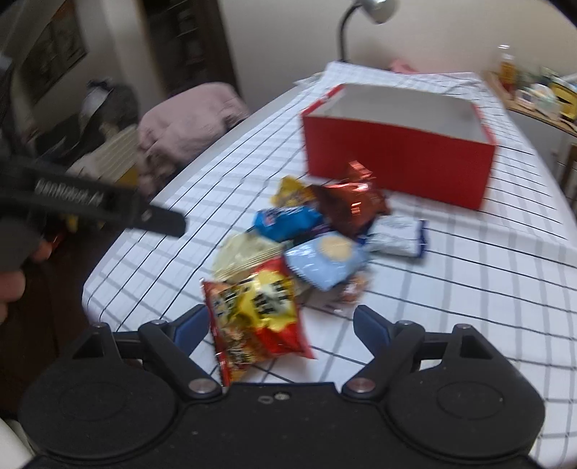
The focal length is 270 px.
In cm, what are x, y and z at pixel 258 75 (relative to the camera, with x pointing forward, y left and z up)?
(122.4, 13.3, 90.6)

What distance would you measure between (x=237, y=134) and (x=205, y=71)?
9.664 feet

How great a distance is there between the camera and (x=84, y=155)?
1386 millimetres

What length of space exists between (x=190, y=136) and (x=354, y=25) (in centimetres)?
88.5

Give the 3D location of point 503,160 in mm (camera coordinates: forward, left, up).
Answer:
(392, -453, 177)

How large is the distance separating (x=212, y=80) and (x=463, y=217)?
10.417ft

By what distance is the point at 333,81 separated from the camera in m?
0.856

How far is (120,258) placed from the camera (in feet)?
1.186

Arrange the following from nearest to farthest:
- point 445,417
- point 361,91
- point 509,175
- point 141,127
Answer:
point 445,417
point 509,175
point 361,91
point 141,127

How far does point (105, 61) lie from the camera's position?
54.88 inches

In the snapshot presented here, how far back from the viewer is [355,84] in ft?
1.481

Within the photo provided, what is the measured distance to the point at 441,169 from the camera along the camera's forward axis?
29.9 centimetres

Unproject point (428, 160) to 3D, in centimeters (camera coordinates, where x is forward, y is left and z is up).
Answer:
(29.9, -18.7, 11.1)

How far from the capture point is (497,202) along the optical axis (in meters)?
0.318

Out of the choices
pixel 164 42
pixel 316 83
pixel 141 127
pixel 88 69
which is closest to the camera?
pixel 316 83

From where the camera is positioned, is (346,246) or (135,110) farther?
(135,110)

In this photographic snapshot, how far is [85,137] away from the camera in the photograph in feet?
5.167

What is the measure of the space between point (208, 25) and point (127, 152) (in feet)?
5.646

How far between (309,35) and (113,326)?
1.322m

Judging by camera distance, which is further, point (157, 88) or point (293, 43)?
point (157, 88)

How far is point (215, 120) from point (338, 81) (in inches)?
21.18

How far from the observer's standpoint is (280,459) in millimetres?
36

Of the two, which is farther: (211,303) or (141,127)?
(141,127)
